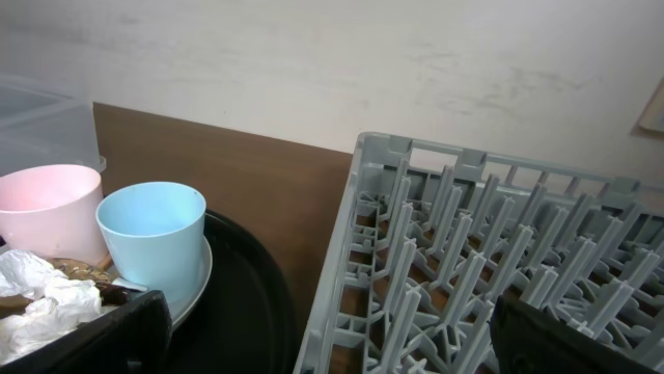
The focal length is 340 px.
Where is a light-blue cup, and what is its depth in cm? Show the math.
Pixel: (150, 214)
Endpoints: (146, 284), (152, 182)
Size in the image = √((152 − 146)² + (284 − 182)²) = 102 px
Physical size ≈ 8.5 cm
Depth = focal length × physical size / size in the image = 340 × 8.5 / 102 = 28.3 cm
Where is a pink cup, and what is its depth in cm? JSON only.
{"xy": [52, 196], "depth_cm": 29.2}
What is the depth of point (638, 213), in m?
0.404
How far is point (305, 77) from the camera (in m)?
0.591
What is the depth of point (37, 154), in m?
0.372
